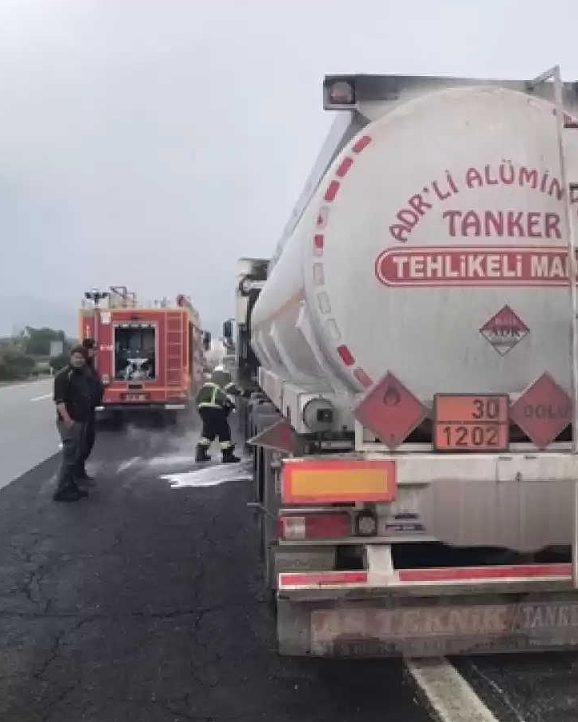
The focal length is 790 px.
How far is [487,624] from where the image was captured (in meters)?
3.68

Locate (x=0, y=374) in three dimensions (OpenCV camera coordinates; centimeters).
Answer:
(-1650, 78, 4541)

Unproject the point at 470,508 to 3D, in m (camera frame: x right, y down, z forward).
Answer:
(0.84, 0.68, 3.62)

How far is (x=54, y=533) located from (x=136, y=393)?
960 cm

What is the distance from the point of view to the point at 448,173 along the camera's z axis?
368cm

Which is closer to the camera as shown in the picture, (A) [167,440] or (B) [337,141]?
(B) [337,141]

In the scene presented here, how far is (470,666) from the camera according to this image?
159 inches

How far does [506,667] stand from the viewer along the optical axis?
13.2 ft

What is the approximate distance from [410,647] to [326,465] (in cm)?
96

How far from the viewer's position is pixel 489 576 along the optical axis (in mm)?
3592

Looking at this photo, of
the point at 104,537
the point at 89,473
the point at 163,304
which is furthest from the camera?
the point at 163,304

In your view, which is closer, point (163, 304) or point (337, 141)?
point (337, 141)

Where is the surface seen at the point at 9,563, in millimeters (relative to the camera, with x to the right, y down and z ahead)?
(-2217, 1607, 6299)

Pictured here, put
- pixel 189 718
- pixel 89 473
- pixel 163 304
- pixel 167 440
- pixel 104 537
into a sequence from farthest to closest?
pixel 163 304 > pixel 167 440 > pixel 89 473 > pixel 104 537 > pixel 189 718

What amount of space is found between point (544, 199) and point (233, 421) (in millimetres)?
15461

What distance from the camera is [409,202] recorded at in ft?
12.1

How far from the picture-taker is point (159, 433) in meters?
16.3

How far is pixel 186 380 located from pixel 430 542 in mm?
13614

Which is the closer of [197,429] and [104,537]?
[104,537]

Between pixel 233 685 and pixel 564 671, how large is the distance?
167cm

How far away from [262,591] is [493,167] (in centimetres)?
327

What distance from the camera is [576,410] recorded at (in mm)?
3569

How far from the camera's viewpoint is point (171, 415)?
18246mm
